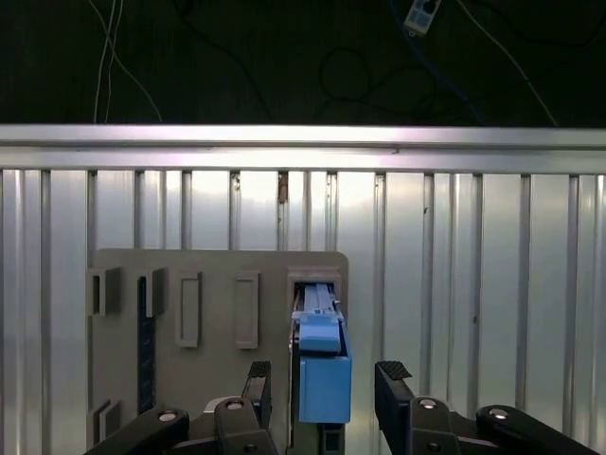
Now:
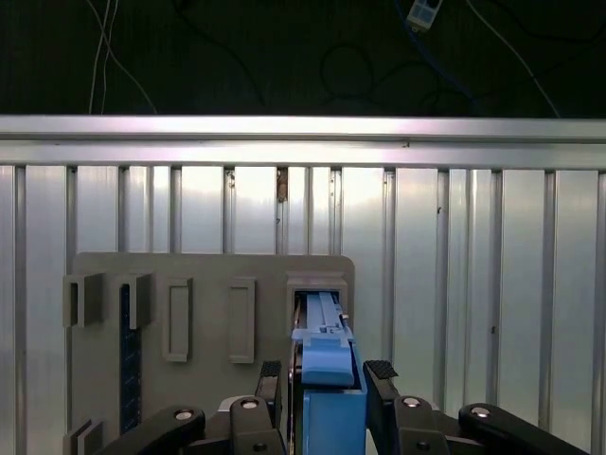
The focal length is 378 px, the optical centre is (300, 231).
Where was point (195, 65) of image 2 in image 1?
[198, 69]
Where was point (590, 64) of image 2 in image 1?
[582, 69]
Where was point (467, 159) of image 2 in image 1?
[451, 165]
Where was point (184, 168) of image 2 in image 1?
[194, 172]
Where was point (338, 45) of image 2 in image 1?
[337, 49]
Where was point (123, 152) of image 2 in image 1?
[138, 157]
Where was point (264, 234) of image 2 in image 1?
[267, 232]
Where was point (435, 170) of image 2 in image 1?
[421, 174]
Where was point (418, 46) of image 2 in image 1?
[415, 51]
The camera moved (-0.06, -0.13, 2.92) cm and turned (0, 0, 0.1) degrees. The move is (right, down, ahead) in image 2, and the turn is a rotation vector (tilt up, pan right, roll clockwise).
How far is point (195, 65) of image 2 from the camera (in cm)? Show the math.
Match in image 1: (198, 69)
Lens distortion: small
Corrected for the turn = (198, 69) rotated by (0, 0, -0.1) degrees = (198, 69)
Disparity in y = 69 − 65 = 4 px, too small to triangulate
Estimated depth ≈ 110.1 cm
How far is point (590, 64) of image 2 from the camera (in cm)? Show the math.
Match in image 1: (582, 69)
Lens distortion: small
Corrected for the turn = (582, 69) rotated by (0, 0, -0.1) degrees = (582, 69)
Disparity in x = 582 − 590 = -8 px, too small to triangulate
Estimated depth ≈ 107.8 cm
